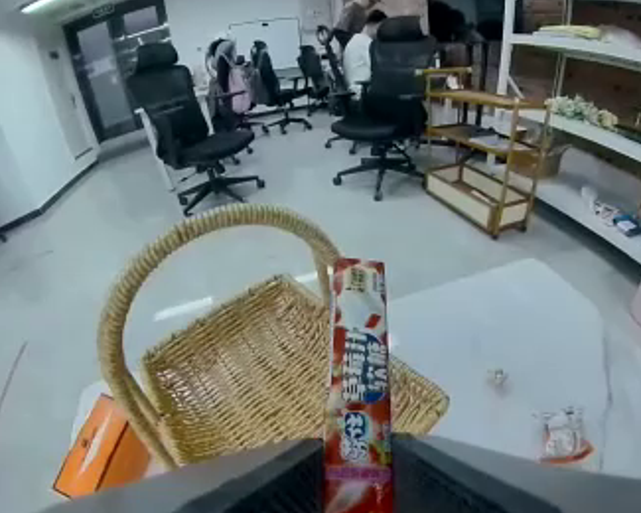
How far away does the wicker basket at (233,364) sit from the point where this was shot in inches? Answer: Approximately 9.6 inches
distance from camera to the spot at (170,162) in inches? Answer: Approximately 71.9 inches
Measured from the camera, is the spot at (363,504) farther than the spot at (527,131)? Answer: No
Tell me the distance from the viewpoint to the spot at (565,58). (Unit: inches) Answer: Approximately 59.8 inches
